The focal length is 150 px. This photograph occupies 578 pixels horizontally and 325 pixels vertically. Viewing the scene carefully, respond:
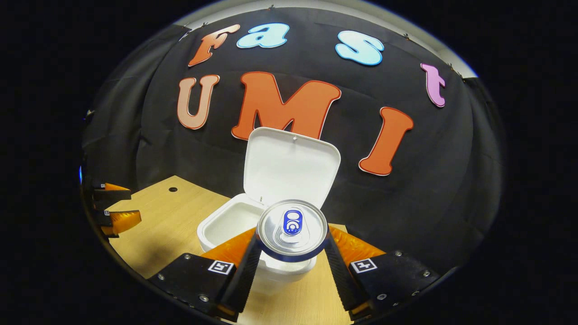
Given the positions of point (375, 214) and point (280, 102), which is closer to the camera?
point (280, 102)

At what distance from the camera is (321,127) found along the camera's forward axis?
0.442 meters

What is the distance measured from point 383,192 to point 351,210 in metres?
0.169

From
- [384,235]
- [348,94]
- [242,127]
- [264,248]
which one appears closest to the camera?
[264,248]

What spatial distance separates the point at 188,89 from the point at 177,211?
639mm

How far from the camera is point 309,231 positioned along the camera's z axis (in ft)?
0.364

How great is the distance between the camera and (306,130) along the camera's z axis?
1.496ft

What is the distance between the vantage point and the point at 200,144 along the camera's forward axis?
1.842ft

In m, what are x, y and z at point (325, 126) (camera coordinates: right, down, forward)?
(0.116, -0.149, 0.446)

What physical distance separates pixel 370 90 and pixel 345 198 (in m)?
0.480

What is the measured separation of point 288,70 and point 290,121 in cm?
20.6

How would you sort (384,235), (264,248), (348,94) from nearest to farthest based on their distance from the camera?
(264,248), (348,94), (384,235)

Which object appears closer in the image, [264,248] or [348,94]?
[264,248]

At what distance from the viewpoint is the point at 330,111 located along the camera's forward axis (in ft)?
1.374

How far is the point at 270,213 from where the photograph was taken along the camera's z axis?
0.405 ft

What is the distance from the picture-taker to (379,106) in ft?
1.241

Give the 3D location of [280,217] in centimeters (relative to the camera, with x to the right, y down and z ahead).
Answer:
(-0.8, 5.1, 12.1)

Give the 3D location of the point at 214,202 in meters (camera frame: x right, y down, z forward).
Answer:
(-0.370, 0.197, 0.623)

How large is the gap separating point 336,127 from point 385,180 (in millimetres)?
320

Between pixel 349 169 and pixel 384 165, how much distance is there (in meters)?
0.145

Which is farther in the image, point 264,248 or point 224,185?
point 224,185

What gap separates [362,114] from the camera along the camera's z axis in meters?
0.405

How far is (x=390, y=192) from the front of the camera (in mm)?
511
